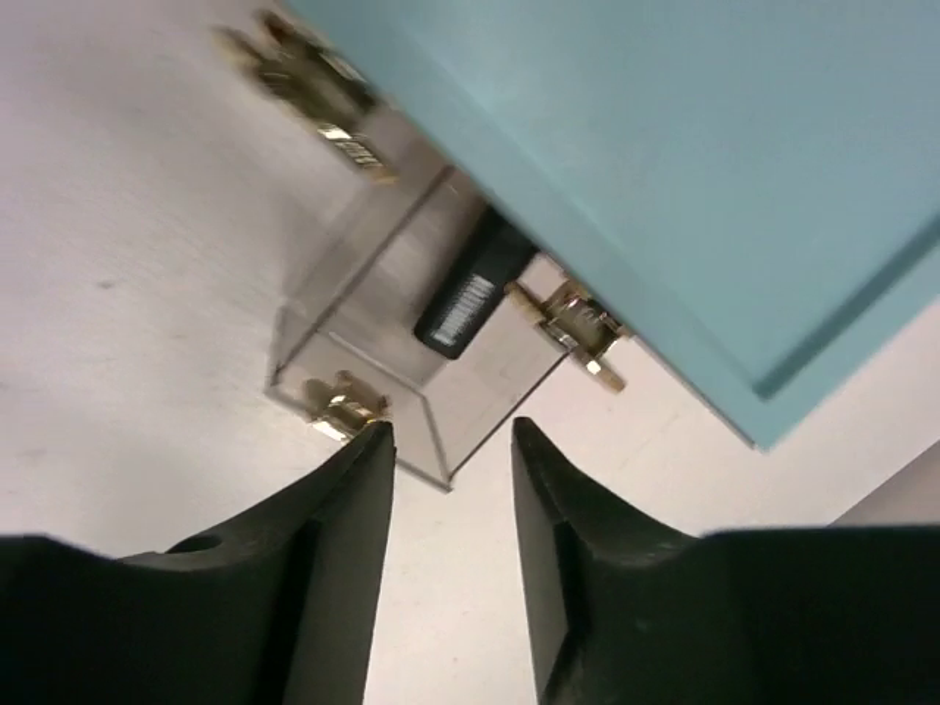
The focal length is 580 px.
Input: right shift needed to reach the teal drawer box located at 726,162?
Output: Yep.
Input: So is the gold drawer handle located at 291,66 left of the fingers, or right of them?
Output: Left.
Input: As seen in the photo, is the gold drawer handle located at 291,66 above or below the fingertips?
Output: Above.
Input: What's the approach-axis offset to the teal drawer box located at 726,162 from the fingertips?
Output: Around 1.0cm.
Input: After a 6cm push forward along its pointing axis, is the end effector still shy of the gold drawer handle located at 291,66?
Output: Nope.
